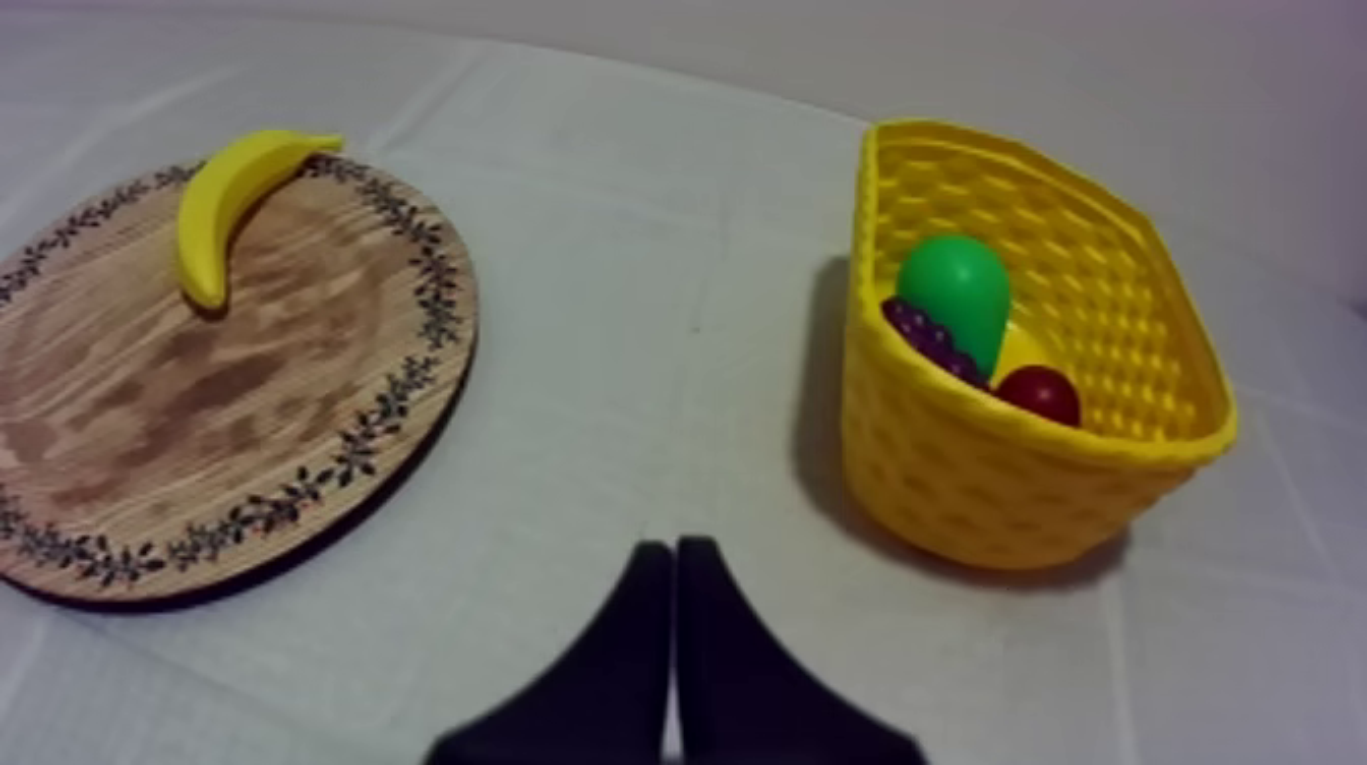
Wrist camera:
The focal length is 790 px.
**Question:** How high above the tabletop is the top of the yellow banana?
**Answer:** 4 cm.

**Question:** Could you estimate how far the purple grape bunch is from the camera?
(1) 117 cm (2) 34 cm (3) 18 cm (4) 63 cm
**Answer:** (2)

